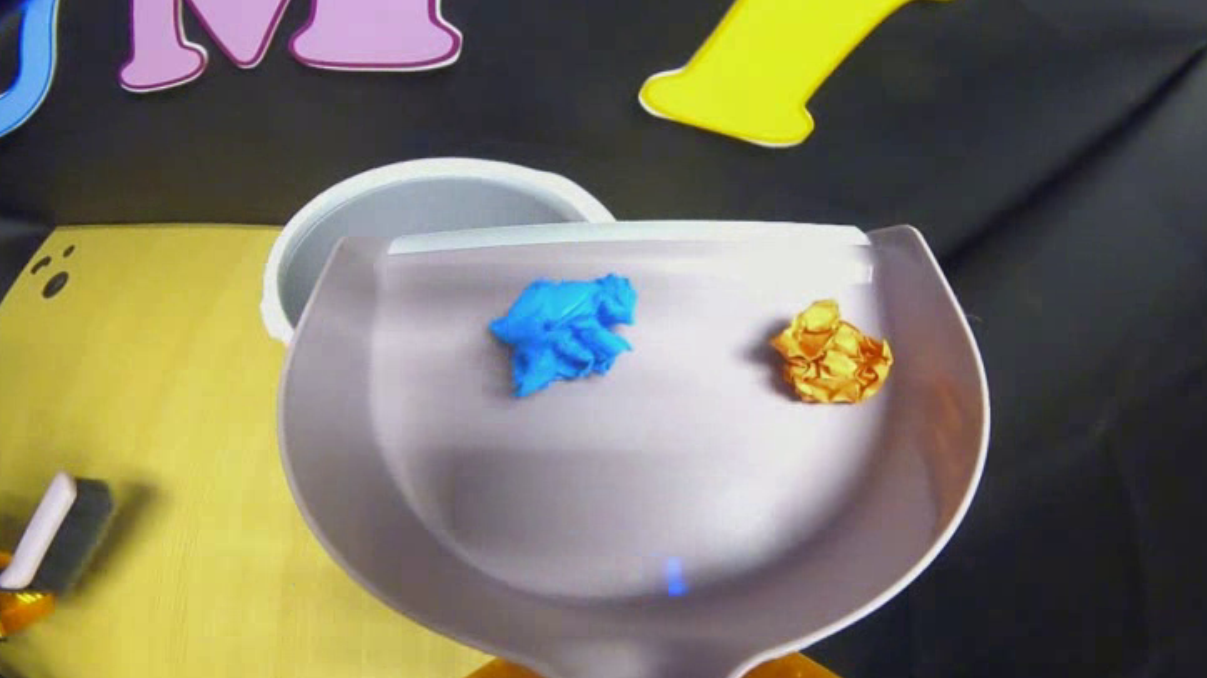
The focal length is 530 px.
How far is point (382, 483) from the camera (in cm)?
16.0
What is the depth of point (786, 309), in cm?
18.8
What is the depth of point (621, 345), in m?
0.179
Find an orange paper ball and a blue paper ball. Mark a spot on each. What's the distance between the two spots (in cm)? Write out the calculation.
Orange paper ball: pixel (832, 352), depth ≈ 17.2 cm
Blue paper ball: pixel (562, 330), depth ≈ 17.6 cm
Gap across the image ≈ 9.1 cm
Depth gap = 17.6 - 17.2 = 0.4 cm
Distance = √(gap across the image² + depth gap²) = √(9.1² + 0.4²) = 9.1 cm
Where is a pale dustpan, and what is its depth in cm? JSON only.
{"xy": [642, 517], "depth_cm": 16.7}
